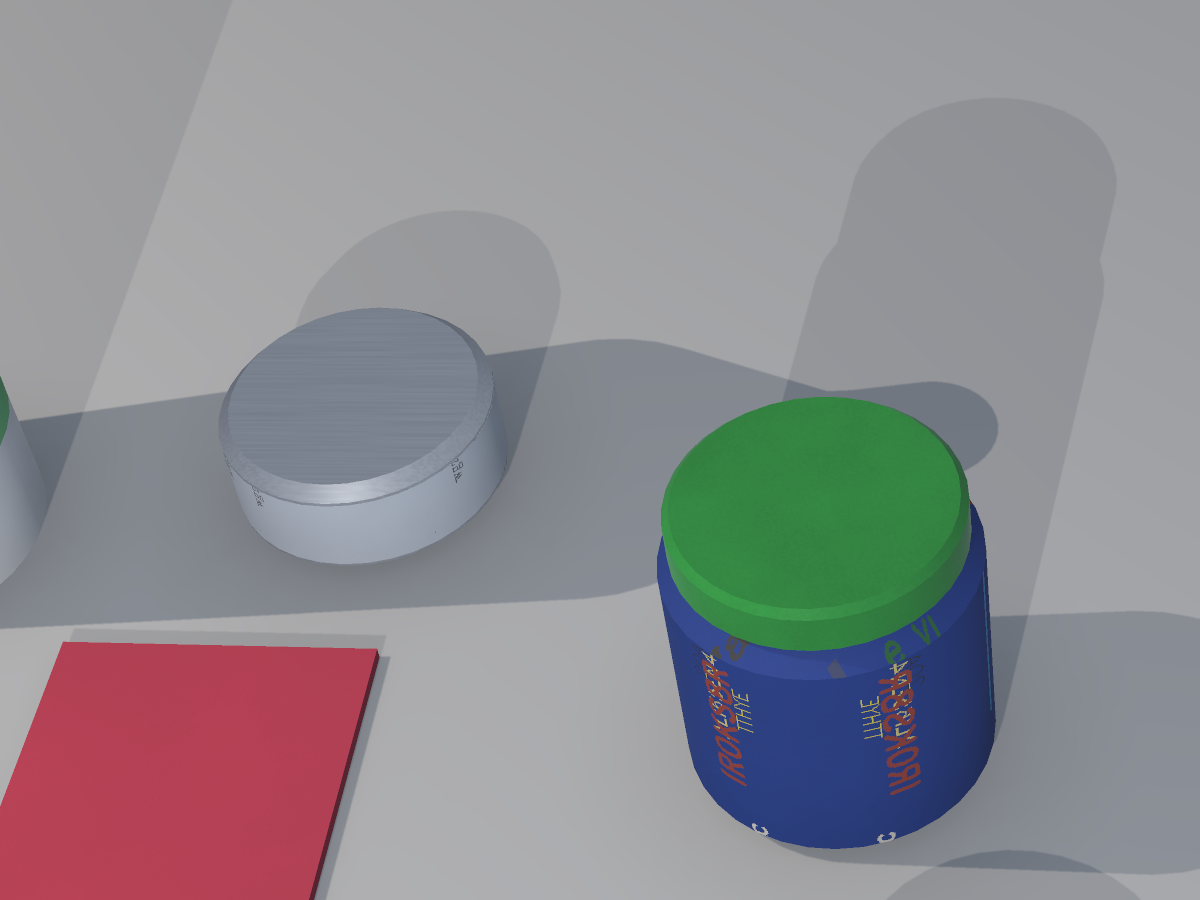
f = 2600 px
Which of the two, the can at (364,436) or the jar at (829,621), is further from the camera?
the can

Which is closer: the surface at (847,387), the surface at (49,55)?
the surface at (847,387)

Tell me the distance from the viewpoint to the surface at (639,692). No need to be exact.
73 centimeters

Is the surface at (474,228) nearer than 63 centimeters to the camera or not? Return a boolean.
false

